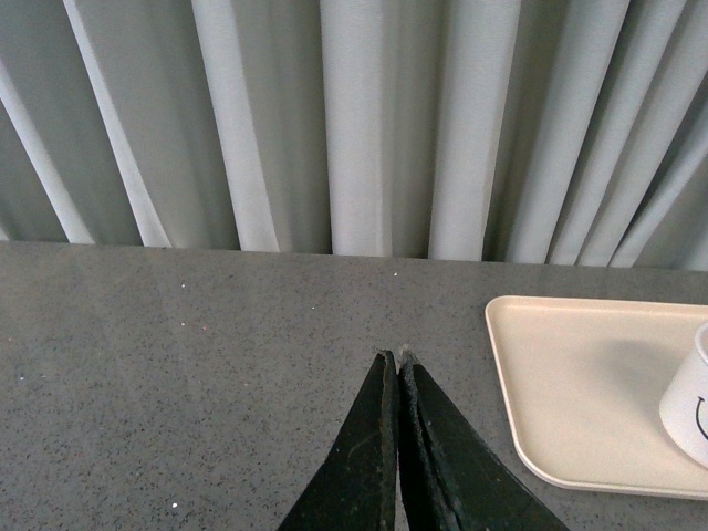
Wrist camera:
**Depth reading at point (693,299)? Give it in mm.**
515

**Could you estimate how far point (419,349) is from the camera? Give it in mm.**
446

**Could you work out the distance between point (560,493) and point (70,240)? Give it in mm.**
686

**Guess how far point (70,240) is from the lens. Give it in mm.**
644

